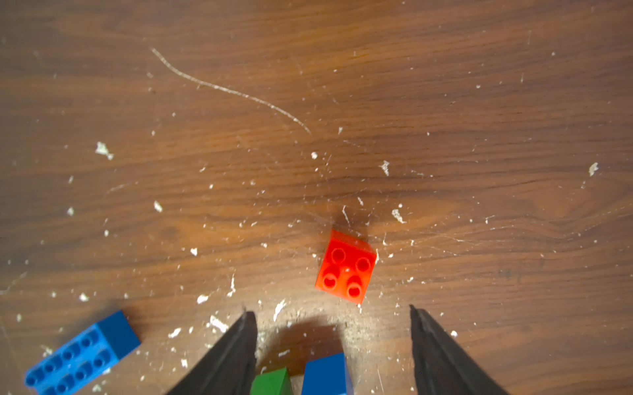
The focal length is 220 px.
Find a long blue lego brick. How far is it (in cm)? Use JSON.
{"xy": [108, 340], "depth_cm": 16.2}
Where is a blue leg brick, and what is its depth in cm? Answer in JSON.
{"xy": [326, 379], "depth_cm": 15.8}
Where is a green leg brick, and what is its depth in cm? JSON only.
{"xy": [275, 381], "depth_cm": 16.6}
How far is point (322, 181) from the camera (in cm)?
17.8
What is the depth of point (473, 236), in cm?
17.6
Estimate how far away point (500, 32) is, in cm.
17.5
